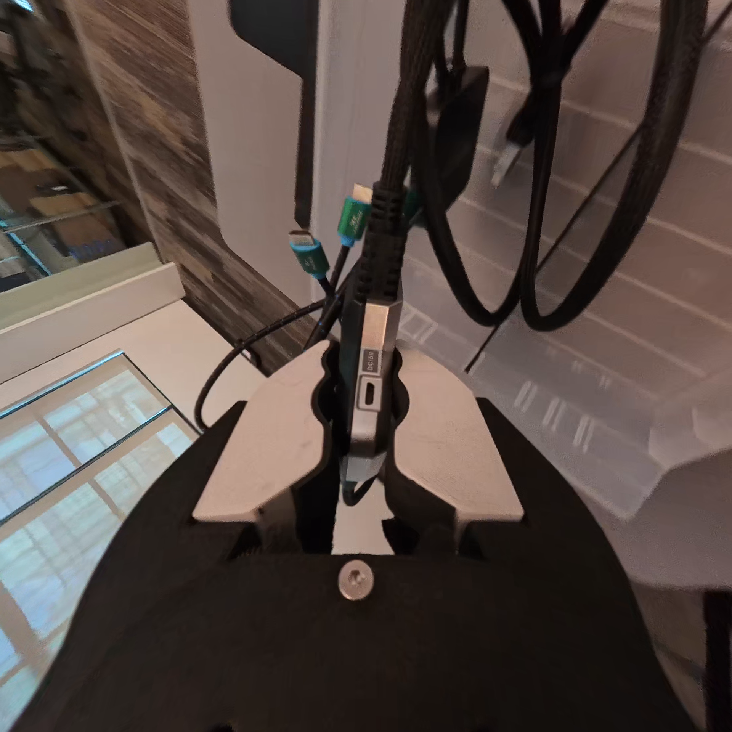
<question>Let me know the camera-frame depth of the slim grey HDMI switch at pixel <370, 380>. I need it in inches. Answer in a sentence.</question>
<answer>The depth of the slim grey HDMI switch at pixel <370, 380> is 3.9in.</answer>
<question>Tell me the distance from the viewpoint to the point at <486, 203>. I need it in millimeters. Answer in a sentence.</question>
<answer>The camera sees the point at <486, 203> at a depth of 235mm.</answer>
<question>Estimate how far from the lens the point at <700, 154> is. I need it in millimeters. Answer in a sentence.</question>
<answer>The range from the camera to the point at <700, 154> is 160mm.</answer>
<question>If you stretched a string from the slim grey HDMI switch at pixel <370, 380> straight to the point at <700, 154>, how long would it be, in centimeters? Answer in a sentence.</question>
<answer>As the crow flies, the slim grey HDMI switch at pixel <370, 380> to the point at <700, 154> is 21.6cm.</answer>
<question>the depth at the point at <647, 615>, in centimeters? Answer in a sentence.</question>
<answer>Measured from the camera, the point at <647, 615> is 144.6cm away.</answer>
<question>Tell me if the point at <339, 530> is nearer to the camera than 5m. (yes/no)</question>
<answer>Yes</answer>
